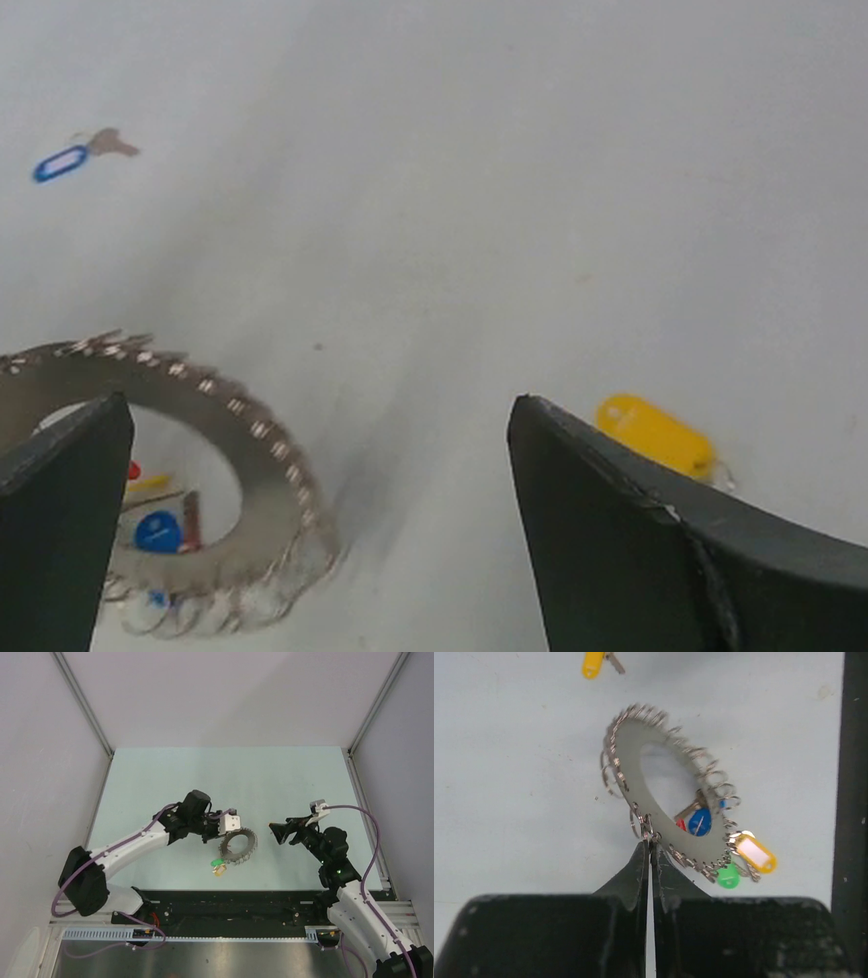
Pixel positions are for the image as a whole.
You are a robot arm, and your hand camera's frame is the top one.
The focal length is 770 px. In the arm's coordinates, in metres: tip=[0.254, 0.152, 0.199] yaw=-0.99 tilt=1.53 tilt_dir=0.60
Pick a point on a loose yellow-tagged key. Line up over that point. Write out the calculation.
Loose yellow-tagged key: pixel (653, 433)
Where the gripper would land: (509, 638)
Gap right in the image ≈ 0.068 m
Gap up in the image ≈ 0.069 m
Image right, in the arm's axes = (cos(yaw), sin(yaw)) = (cos(-0.99), sin(-0.99)) = (0.549, -0.836)
Image up, in the arm's axes = (-sin(yaw), cos(yaw)) = (0.836, 0.549)
Move = gap right × image right + gap up × image up = 0.068 × (0.549, -0.836) + 0.069 × (0.836, 0.549) = (0.095, -0.019) m
Target = tip + move = (0.254, 0.152) + (0.095, -0.019) = (0.349, 0.133) m
Length of the move = √(0.095² + (-0.019)²) = 0.097 m
Lined up before moving (within 0.02 m)? 0.097 ≥ 0.02, so no
